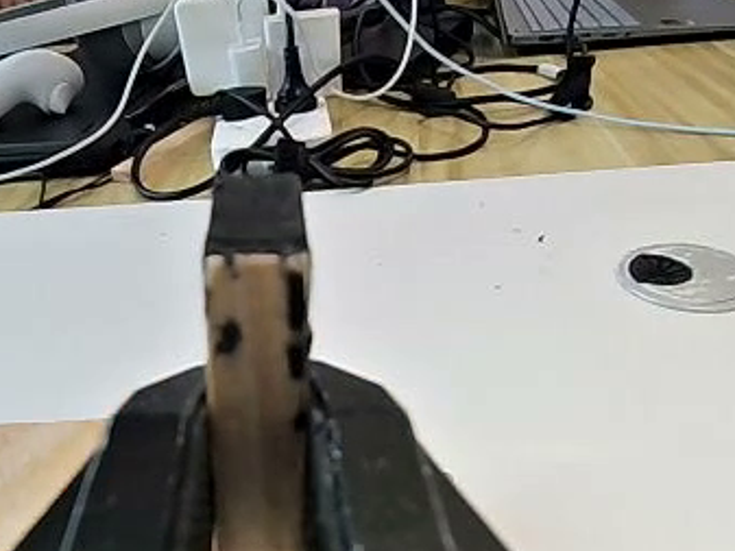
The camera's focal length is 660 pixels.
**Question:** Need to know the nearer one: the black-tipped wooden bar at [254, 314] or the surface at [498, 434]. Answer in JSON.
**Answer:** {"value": "black-tipped wooden bar at [254, 314]"}

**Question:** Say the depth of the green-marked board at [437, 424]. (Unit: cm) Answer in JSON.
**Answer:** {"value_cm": null}

